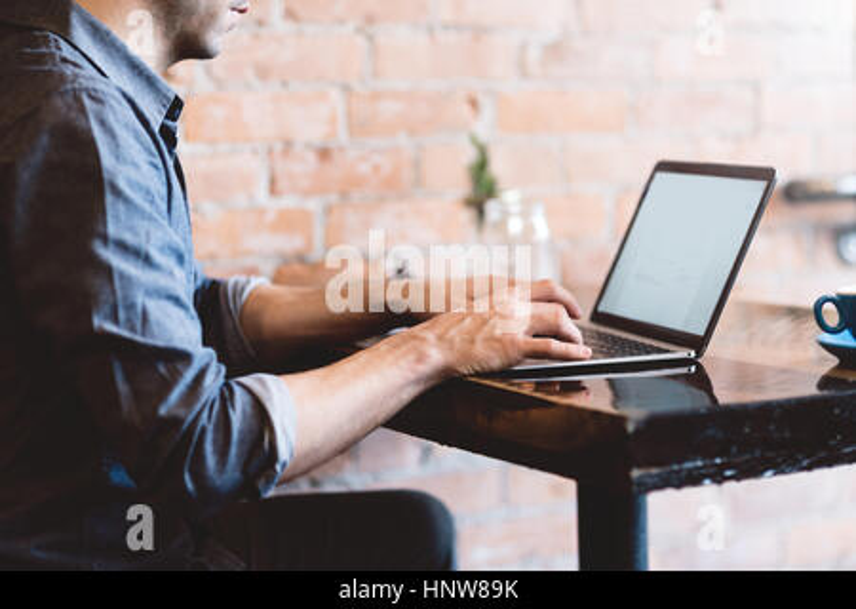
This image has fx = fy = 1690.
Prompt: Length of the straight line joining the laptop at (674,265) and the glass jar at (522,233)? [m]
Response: 0.37

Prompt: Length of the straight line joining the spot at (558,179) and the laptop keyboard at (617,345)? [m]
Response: 0.71

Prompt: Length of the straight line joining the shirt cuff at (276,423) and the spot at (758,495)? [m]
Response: 1.27

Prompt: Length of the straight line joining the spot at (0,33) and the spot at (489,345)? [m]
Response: 0.55

